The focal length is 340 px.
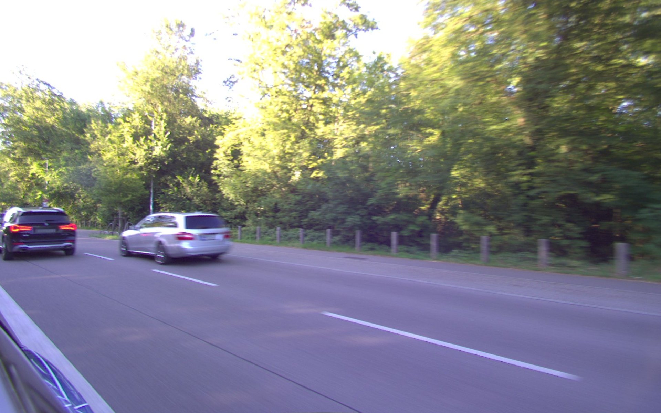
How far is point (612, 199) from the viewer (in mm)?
11442

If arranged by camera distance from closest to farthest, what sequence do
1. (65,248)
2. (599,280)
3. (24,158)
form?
(599,280), (65,248), (24,158)

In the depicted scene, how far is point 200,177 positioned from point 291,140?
7.87 metres

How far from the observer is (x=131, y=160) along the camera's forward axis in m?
25.1

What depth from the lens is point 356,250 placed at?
47.4ft

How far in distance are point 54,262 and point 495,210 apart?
49.5 feet

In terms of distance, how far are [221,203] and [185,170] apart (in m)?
9.97

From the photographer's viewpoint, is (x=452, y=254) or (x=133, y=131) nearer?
(x=452, y=254)

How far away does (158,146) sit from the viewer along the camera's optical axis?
25527 mm

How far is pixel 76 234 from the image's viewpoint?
33.5ft

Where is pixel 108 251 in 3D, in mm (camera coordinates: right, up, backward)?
(-8528, -1775, -13528)

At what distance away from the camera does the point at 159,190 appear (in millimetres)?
26416

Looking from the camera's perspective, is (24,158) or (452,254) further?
(24,158)

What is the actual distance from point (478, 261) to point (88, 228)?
1239 centimetres

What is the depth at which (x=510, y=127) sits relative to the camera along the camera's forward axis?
39.6 ft

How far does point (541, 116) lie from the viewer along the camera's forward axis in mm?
10630

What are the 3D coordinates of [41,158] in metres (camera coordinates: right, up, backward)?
(-41.41, 6.68, -50.13)

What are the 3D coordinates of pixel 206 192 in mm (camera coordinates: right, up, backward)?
(-8411, 847, -24192)

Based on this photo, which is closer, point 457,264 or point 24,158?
point 457,264

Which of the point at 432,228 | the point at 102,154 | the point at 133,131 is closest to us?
the point at 432,228

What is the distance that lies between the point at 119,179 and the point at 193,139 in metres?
6.10

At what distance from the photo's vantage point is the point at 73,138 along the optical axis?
42.9m

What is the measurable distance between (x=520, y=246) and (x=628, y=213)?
4.69 metres
